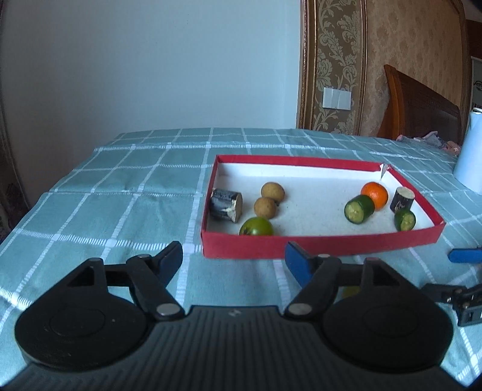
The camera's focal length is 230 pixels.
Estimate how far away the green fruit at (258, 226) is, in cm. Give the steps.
True size: about 2.9 cm
Edge pixels: (241, 226), (272, 226)
Size in pixels = 272 - 241 = 31 px
Depth = focal length * true size / size in pixels = 230 * 2.9 / 31 = 21.5 cm
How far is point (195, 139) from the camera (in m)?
0.554
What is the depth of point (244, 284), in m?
0.186
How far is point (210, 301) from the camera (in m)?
0.169
